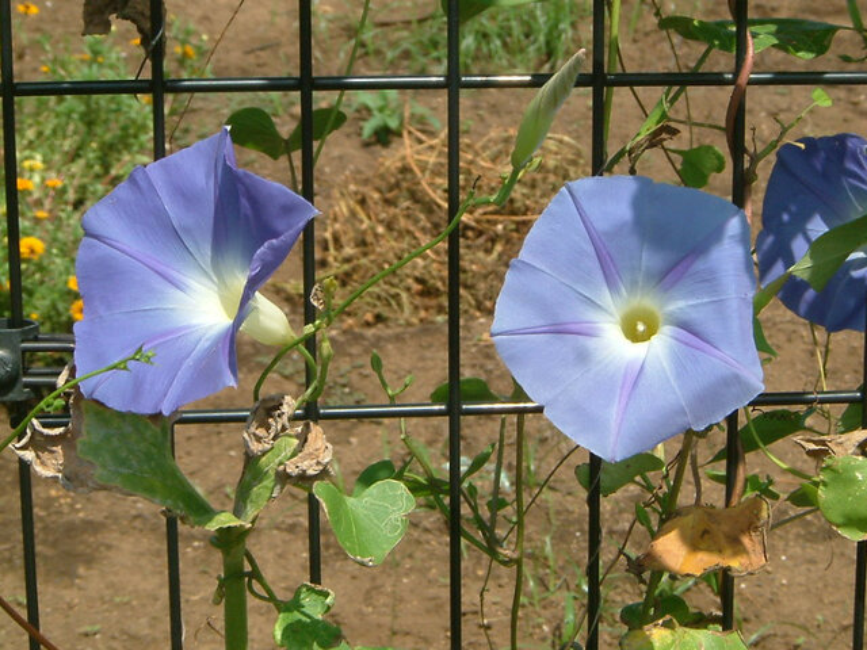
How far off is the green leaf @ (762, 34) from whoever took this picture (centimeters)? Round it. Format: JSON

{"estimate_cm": 75}

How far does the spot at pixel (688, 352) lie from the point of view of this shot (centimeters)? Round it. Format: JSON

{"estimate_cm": 67}

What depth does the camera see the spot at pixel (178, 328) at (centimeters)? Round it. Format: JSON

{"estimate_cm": 68}

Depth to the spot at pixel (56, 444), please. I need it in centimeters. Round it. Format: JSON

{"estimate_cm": 70}

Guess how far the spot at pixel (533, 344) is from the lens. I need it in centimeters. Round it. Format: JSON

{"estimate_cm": 68}

